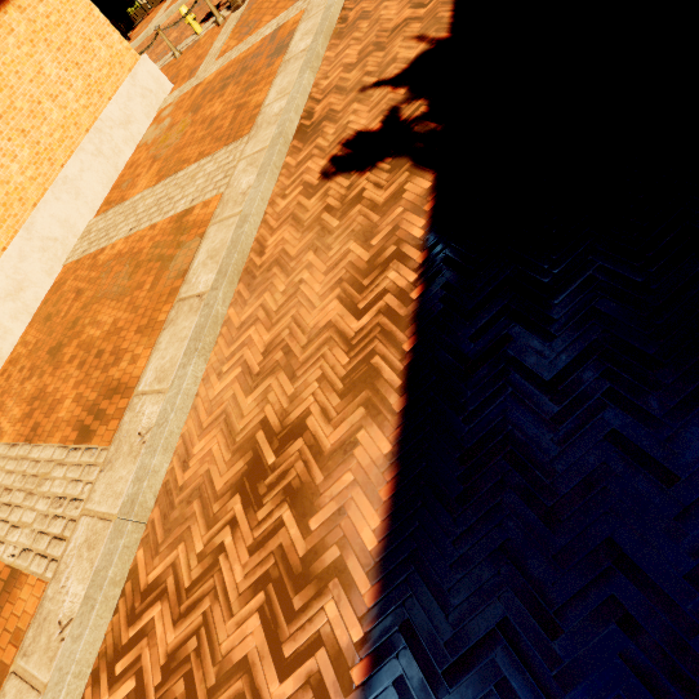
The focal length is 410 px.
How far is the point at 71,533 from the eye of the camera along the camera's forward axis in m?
3.90

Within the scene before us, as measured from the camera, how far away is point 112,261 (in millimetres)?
7230

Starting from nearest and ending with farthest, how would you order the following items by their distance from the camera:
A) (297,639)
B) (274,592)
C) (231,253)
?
(297,639) → (274,592) → (231,253)

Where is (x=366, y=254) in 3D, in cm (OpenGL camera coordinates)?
(16, 86, -382)

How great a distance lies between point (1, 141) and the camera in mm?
8275

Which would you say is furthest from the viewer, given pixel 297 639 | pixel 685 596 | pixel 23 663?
pixel 23 663

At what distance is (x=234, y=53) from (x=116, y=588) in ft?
34.8

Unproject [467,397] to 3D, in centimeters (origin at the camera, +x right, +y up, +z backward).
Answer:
(75, -31, -258)

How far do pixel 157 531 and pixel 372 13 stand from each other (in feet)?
25.5

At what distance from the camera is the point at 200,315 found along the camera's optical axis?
4601 millimetres

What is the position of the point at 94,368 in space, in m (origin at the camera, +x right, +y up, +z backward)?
(-3.35, -0.26, -5.50)

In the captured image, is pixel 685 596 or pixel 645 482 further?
pixel 645 482

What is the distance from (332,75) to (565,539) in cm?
677

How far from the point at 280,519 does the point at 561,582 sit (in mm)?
1804

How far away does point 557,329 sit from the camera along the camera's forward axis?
2488 mm

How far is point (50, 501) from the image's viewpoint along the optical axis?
14.4ft

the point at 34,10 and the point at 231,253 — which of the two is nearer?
the point at 231,253

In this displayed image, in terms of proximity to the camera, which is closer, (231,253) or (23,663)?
(23,663)

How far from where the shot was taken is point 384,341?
3.19 meters

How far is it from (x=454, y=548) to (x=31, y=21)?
41.2 ft

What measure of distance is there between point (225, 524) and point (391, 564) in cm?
145

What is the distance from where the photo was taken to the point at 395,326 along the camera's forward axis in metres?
3.20

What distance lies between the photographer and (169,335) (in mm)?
4776
